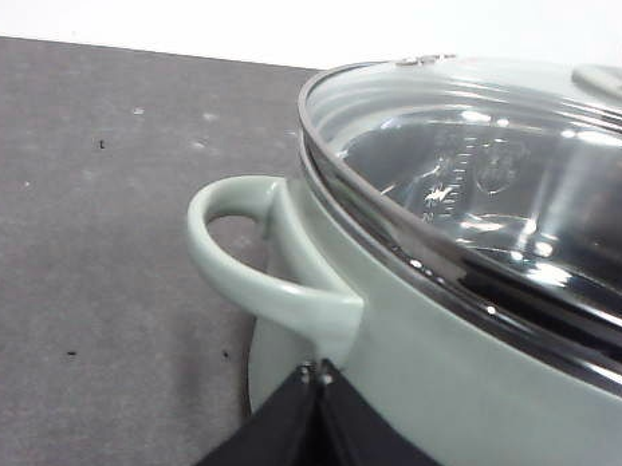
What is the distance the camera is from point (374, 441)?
9.2 cm

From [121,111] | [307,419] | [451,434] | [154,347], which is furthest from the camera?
[121,111]

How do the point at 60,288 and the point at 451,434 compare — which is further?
the point at 60,288

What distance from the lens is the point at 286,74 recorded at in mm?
745

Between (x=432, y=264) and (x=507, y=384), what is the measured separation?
0.108 feet

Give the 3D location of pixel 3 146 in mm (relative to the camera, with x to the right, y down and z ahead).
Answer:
(-231, -65, 465)

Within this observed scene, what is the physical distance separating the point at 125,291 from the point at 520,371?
25.2cm

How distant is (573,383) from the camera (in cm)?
13.2

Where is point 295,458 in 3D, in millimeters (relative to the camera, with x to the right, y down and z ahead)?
(-2, 36, 95)

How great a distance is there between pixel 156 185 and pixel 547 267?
0.908ft

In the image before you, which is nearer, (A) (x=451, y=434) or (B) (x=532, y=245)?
(A) (x=451, y=434)

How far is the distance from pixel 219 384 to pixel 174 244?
4.88 inches

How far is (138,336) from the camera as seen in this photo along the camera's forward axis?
31.0 centimetres

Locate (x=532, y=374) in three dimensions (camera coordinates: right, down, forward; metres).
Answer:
(0.050, 0.032, 0.136)

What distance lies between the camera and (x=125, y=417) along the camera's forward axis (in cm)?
26.6

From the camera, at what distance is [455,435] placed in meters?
0.149

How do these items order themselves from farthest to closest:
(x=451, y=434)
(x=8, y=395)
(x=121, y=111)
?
1. (x=121, y=111)
2. (x=8, y=395)
3. (x=451, y=434)

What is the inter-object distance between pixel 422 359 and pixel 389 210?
39 millimetres

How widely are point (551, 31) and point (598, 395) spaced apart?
0.818 meters

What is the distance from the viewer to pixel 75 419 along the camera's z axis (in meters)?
0.260

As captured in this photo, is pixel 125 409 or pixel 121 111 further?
pixel 121 111

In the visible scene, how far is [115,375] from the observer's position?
28.5 cm

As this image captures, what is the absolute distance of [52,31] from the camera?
0.710 m
